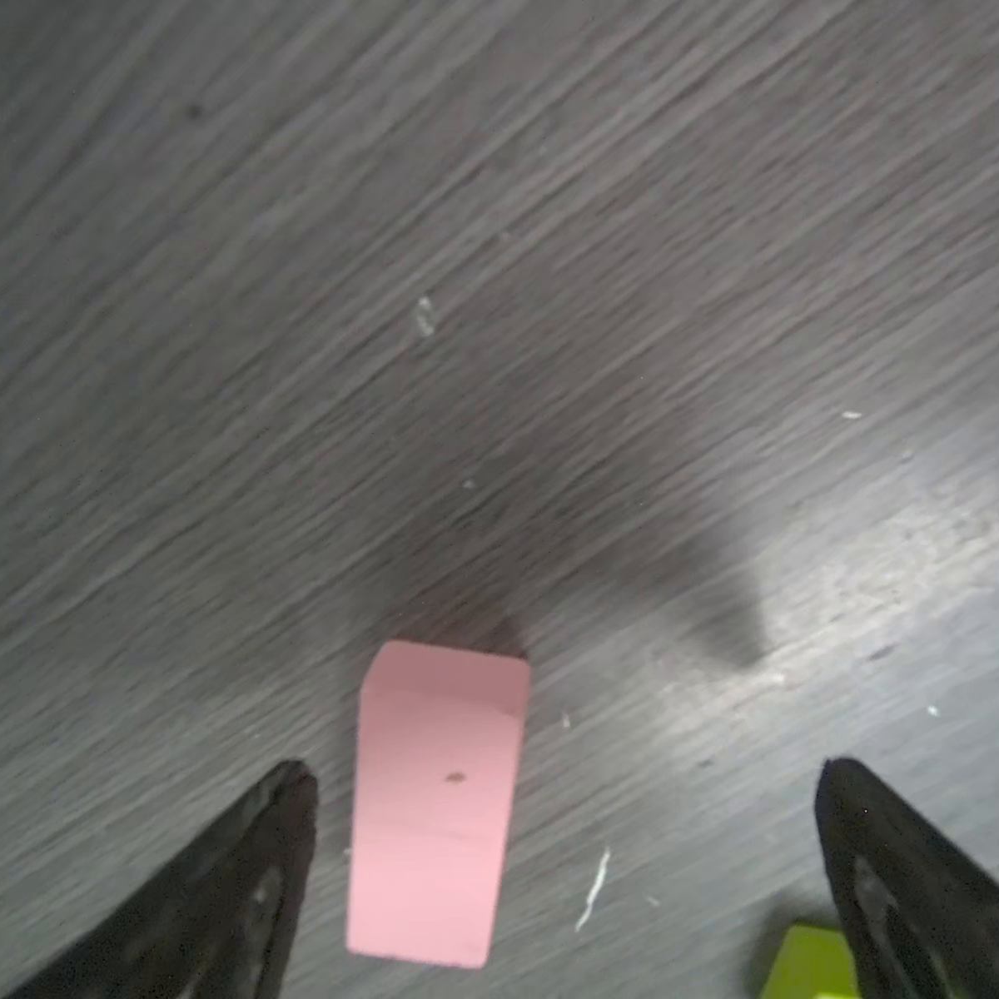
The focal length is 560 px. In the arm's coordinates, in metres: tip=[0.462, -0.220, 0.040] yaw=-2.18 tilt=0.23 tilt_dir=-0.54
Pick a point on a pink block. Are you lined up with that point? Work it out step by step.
Pink block: at (434, 813)
Going straight down, the gripper lands at: (557, 725)
Error right in the image ≈ -0.022 m
Error up in the image ≈ -0.004 m
Image right, in the arm's axes = (cos(yaw), sin(yaw)) = (cos(-2.18), sin(-2.18)) = (-0.572, -0.820)
Image up, in the arm's axes = (-sin(yaw), cos(yaw)) = (0.820, -0.572)
Move = error right · image right + error up · image up = -0.022 · (-0.572, -0.820) + (-0.004) · (0.820, -0.572) = (0.009, 0.020) m
Goal = tip + move = (0.462, -0.220) + (0.009, 0.020) = (0.471, -0.200) m
Distance to move = √(0.009² + 0.020²) = 0.022 m
Lined up (within 0.02 m)? 0.022 ≥ 0.02, so no
